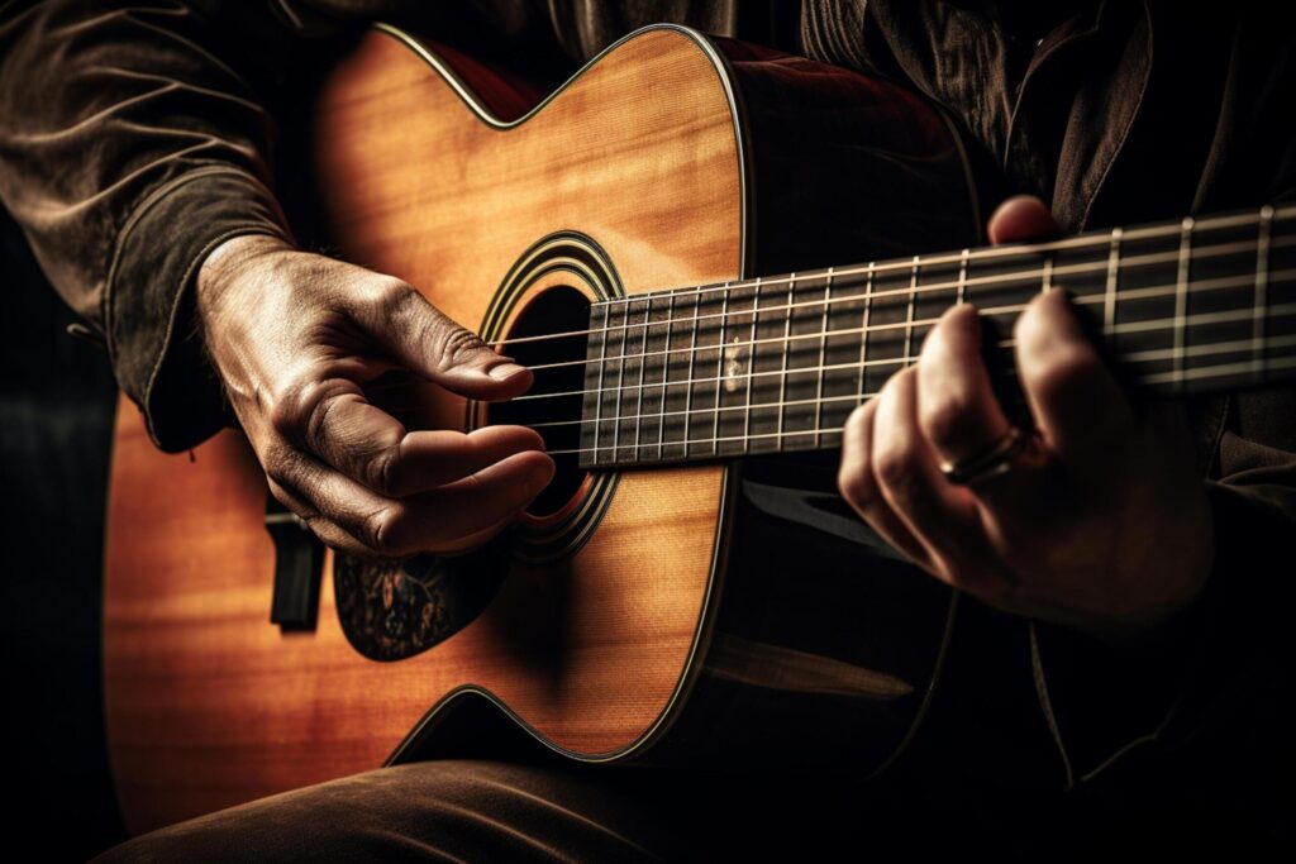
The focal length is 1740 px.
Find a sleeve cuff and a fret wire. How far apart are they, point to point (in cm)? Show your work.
Sleeve cuff: at (168, 299), depth ≈ 73.2 cm
Fret wire: at (822, 352), depth ≈ 52.1 cm
Difference in the image plane ≈ 25.5 cm
Depth difference = 73.2 - 52.1 = 21.1 cm
Distance = √(difference in the image plane² + depth difference²) = √(25.5² + 21.1²) = 33.1 cm
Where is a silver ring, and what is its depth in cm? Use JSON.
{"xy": [987, 461], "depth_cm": 46.8}
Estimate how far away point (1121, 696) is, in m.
0.527
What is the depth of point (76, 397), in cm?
98.4
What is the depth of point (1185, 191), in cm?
57.4
